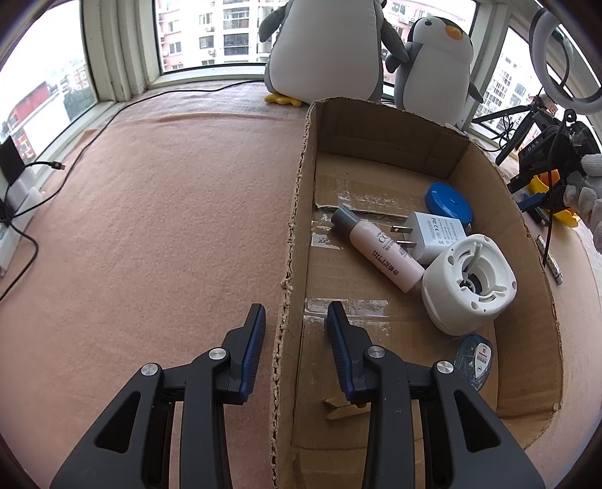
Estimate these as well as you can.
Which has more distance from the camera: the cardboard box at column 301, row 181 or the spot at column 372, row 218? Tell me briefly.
The spot at column 372, row 218 is deeper.
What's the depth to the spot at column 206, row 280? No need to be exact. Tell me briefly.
Close to 0.14 m.
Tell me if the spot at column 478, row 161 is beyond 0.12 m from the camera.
yes
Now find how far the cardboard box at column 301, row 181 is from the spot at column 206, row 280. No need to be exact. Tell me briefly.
Looks like 0.09 m.
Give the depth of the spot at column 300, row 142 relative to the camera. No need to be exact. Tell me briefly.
0.23 m from the camera.
